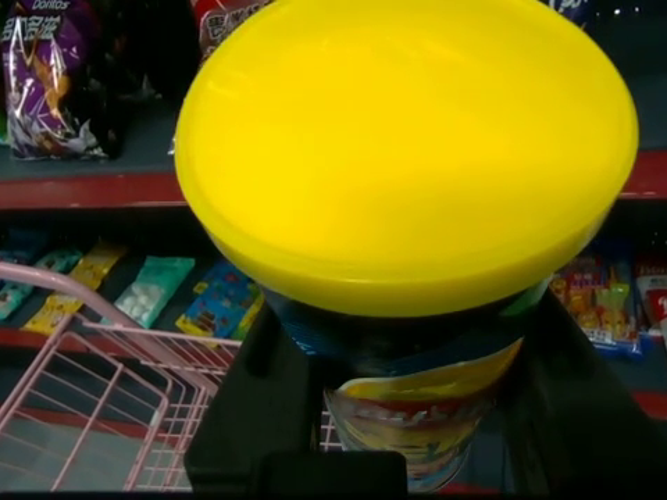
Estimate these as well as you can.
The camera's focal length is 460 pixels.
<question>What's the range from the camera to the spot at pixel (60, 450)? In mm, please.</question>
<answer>1356 millimeters or so.</answer>
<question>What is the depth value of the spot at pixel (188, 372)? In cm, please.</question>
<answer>68.2 centimeters, roughly.</answer>
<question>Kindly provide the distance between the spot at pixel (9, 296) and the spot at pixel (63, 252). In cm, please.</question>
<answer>I'd say 14.7 centimeters.</answer>
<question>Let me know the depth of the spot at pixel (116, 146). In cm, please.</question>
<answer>Depth: 62.3 centimeters.</answer>
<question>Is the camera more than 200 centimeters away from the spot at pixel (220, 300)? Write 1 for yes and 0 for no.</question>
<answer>0</answer>
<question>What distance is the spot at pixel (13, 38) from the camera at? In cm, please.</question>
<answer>Maybe 62.6 centimeters.</answer>
